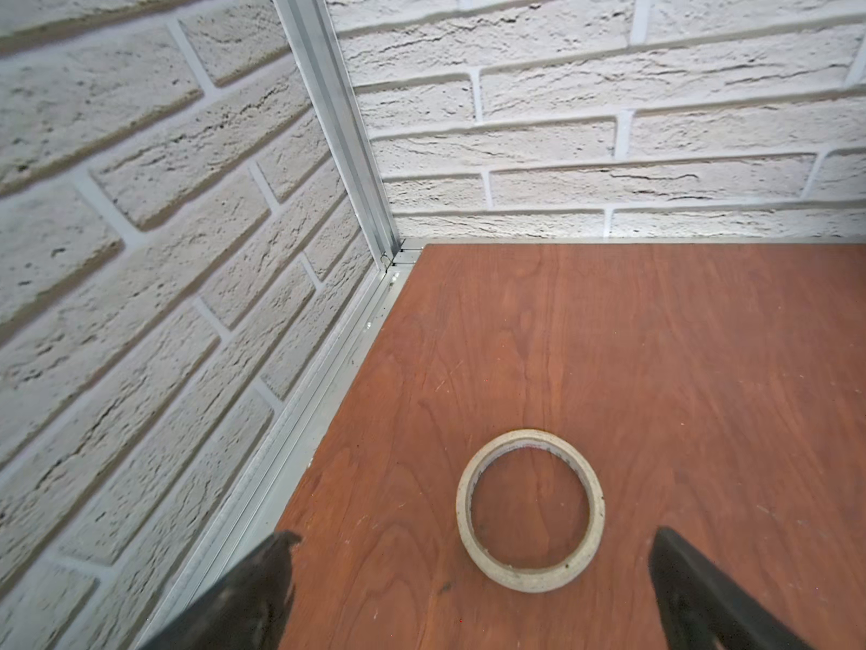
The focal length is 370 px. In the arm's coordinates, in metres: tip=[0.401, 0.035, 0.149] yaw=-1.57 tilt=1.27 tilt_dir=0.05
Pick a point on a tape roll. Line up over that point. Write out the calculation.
Tape roll: at (529, 580)
Where the gripper would land: (518, 642)
Offset right in the image ≈ 0.009 m
Offset up in the image ≈ 0.025 m
Image right, in the arm's axes = (cos(yaw), sin(yaw)) = (cos(-1.57), sin(-1.57)) = (0.001, -1.000)
Image up, in the arm's axes = (-sin(yaw), cos(yaw)) = (1.000, 0.001)
Move = offset right × image right + offset up × image up = 0.009 × (0.001, -1.000) + 0.025 × (1.000, 0.001) = (0.025, -0.009) m
Goal = tip + move = (0.401, 0.035) + (0.025, -0.009) = (0.426, 0.026) m
Length of the move = √(0.025² + (-0.009)²) = 0.027 m
Lined up before the move (within 0.02 m)? 0.027 ≥ 0.02, so no
